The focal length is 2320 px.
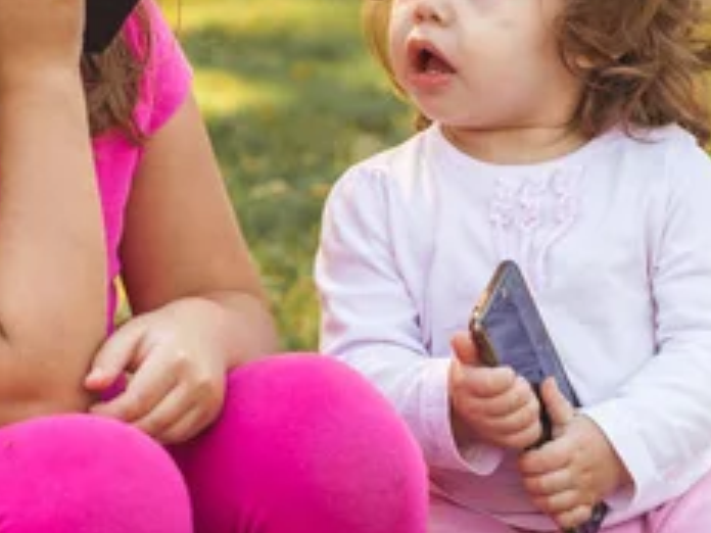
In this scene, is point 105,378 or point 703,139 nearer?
point 105,378

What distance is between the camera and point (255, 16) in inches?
217

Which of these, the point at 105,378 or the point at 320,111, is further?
the point at 320,111

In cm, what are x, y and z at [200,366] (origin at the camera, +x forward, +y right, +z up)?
(221, -15, -9)

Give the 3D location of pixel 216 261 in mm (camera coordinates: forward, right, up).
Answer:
(2486, -149, 5)

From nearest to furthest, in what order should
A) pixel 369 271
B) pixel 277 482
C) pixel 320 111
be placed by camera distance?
1. pixel 277 482
2. pixel 369 271
3. pixel 320 111

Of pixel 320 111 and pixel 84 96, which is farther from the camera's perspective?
pixel 320 111

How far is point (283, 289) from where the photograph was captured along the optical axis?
3.60 m

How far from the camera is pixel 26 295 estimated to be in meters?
2.13

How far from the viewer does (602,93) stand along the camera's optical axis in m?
2.54

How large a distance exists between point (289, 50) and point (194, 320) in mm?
2935

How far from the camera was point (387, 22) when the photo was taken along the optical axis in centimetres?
266

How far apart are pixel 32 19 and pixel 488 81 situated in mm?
551

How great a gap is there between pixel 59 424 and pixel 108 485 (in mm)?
92

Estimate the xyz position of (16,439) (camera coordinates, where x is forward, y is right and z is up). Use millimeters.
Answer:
(2076, -302, -154)

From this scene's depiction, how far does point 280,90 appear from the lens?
483 cm

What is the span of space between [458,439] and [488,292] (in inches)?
7.9

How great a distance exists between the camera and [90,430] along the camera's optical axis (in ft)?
6.80

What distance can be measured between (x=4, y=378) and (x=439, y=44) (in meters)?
0.63

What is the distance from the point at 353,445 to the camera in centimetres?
213

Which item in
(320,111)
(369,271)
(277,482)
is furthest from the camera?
(320,111)

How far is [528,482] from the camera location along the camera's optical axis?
7.68 feet

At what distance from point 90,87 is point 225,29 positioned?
3.06 meters
